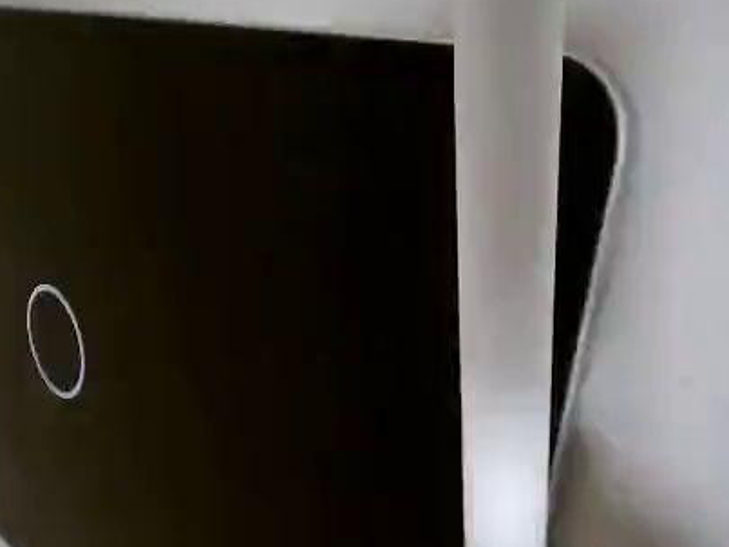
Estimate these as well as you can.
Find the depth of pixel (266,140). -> The distance from the camera to pixel (266,140) is 13.0cm.
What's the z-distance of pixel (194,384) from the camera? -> The photo places pixel (194,384) at a depth of 16.3cm.
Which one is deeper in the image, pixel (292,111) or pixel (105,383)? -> When pixel (105,383) and pixel (292,111) are compared by camera distance, the farther is pixel (105,383).
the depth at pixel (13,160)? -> Pixel (13,160) lies at roughly 21.7cm from the camera.
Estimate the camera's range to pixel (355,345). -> From where the picture was taken, pixel (355,345) is about 12.1cm away.
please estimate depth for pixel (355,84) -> Along the camera's viewing axis, pixel (355,84) is 11.2cm out.
